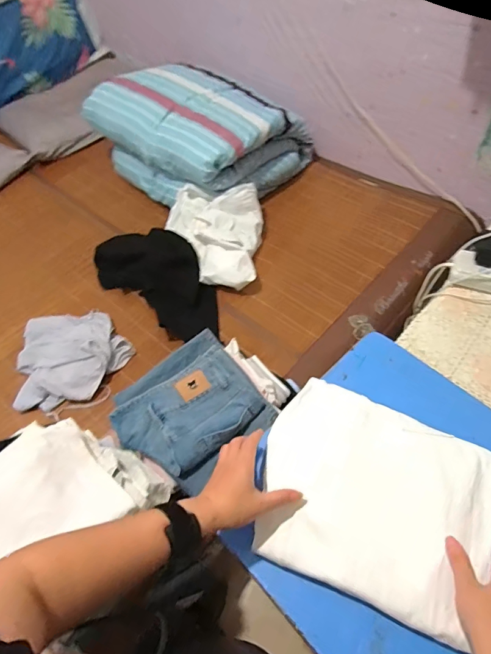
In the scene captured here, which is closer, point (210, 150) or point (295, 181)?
point (210, 150)

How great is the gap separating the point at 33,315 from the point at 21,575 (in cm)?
106.3

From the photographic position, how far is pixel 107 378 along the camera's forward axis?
1.081 m

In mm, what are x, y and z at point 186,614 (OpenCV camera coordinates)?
(-59, 284, 402)

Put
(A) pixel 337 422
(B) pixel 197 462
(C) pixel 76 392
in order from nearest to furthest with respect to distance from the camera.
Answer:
(A) pixel 337 422 < (B) pixel 197 462 < (C) pixel 76 392

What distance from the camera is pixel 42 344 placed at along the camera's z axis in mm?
1124

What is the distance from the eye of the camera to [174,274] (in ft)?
4.143

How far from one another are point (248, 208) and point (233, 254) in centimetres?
18.5

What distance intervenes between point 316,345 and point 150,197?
32.71 inches

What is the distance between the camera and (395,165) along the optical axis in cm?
139.6

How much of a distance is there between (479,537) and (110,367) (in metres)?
0.892

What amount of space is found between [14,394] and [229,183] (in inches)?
33.68

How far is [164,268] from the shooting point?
127.5 centimetres

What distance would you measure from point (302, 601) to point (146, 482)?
32.9 cm

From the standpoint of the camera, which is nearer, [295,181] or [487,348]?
[487,348]

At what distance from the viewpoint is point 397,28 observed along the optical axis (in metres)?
1.130

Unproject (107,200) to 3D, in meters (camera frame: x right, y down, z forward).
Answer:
(-0.519, -0.475, 1.549)

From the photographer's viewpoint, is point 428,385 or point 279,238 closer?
point 428,385

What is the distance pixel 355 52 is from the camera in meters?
1.237

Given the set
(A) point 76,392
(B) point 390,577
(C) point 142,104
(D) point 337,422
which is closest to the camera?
(B) point 390,577

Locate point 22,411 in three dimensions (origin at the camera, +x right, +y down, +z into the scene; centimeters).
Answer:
(-55.4, 21.0, 101.9)

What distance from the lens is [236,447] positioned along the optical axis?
1.715ft

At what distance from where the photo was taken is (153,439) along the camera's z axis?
0.787 m
